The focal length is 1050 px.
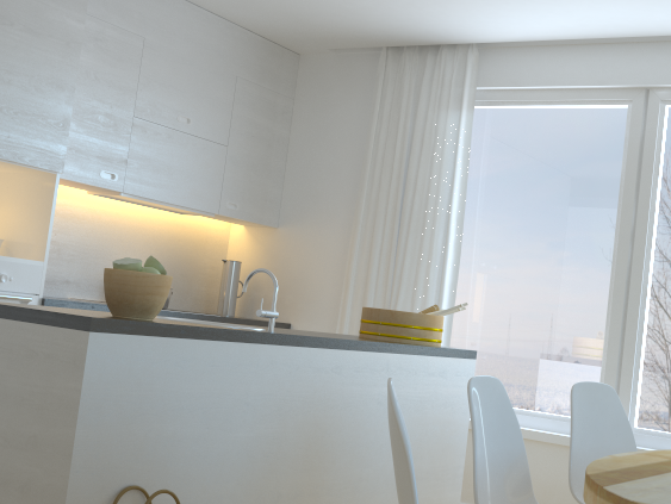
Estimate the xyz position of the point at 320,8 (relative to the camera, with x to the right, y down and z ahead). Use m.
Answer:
(-0.08, -1.35, 5.82)

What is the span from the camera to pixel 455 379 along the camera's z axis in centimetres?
469

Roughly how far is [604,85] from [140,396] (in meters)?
3.64

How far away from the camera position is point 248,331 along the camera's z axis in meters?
3.43

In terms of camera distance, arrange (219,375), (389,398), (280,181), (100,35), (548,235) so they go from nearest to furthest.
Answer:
(389,398)
(219,375)
(100,35)
(548,235)
(280,181)

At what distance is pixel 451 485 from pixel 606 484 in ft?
7.89

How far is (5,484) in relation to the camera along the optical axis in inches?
117

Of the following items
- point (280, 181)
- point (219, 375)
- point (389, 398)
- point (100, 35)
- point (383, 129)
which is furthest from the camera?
point (280, 181)

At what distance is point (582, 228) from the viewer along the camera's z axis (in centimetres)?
582

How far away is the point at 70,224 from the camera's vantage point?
5.92 meters

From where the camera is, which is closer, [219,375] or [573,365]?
[219,375]

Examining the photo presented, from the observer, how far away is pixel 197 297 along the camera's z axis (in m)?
6.83

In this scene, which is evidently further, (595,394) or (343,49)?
(343,49)

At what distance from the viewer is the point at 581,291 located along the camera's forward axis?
5777 millimetres

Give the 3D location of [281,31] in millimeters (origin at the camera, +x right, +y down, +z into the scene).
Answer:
(-325, -1339, 6400)

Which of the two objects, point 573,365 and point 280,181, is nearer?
point 573,365

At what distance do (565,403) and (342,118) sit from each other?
227 centimetres

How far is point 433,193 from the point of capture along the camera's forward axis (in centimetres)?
615

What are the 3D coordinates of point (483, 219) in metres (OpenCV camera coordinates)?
(0.87, -0.19, 6.16)

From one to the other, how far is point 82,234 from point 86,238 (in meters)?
0.04

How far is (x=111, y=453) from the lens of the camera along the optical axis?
2.96 meters

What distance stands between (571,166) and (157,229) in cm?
251

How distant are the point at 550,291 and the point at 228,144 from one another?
6.90 feet
